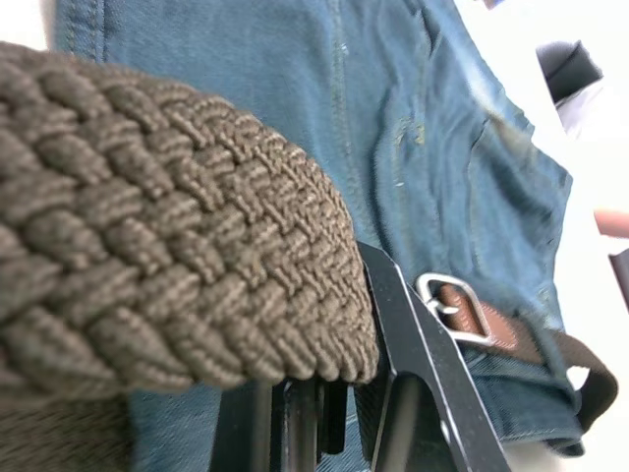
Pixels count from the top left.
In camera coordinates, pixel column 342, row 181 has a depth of 21.0 centimeters.
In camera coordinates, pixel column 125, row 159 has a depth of 4.9 centimeters.
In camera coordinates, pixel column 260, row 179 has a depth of 5.8 centimeters.
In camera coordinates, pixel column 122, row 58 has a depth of 14.8 centimeters.
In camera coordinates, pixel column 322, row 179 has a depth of 6.8 centimeters.
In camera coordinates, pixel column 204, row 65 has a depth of 17.5 centimeters.
